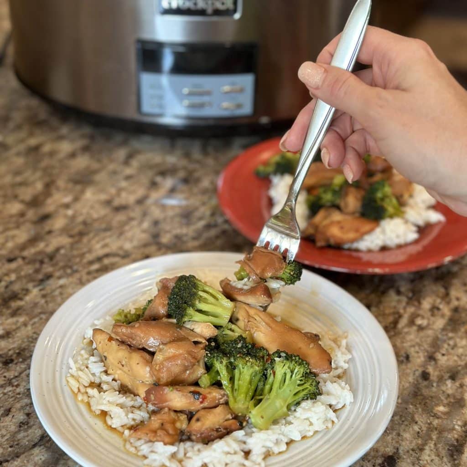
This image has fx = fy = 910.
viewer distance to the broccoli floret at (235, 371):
633mm
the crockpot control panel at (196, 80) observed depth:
904mm
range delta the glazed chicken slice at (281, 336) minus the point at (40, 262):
-159mm
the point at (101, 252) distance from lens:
831mm
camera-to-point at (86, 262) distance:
816mm
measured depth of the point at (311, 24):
902mm
